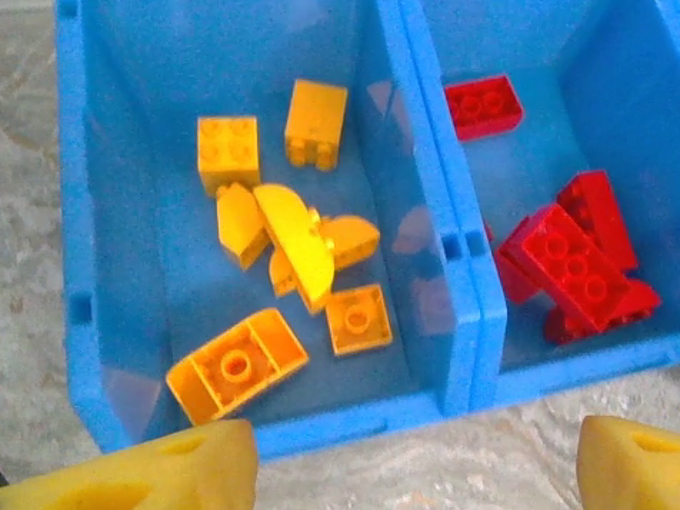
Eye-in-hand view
The side-to-side move that centers the gripper on the blue three-compartment bin at (429, 203) is 0.6cm right.
